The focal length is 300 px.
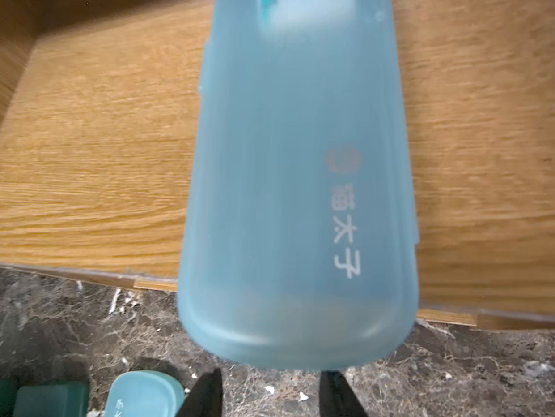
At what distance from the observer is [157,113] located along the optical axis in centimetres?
15.3

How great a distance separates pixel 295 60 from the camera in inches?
4.59

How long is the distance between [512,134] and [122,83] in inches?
7.24

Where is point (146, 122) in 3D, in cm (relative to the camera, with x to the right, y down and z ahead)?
(-6.8, -4.1, 15.3)

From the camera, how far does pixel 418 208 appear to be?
0.10m

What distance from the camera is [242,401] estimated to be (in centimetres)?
26.2

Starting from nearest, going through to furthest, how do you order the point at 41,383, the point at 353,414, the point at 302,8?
the point at 353,414
the point at 302,8
the point at 41,383

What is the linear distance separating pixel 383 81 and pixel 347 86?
1.2 cm

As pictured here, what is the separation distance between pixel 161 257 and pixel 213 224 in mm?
38

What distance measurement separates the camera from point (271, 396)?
25.7 cm

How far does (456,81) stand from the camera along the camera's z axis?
11.5cm

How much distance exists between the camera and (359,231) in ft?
0.29

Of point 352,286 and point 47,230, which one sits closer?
point 352,286

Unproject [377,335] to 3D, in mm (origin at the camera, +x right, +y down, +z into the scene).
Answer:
(26, 31, 80)

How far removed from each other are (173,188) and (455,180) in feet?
0.37

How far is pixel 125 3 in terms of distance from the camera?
19.0 centimetres

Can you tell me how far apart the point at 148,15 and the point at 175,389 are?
27.6cm

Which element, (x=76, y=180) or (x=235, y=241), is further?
(x=76, y=180)

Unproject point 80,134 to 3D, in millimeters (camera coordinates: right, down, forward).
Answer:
(-111, -39, 165)

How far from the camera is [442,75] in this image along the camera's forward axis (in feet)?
0.38

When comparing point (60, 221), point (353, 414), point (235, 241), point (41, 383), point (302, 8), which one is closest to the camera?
point (353, 414)

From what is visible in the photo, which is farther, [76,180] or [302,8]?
[76,180]

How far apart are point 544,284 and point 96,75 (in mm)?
225
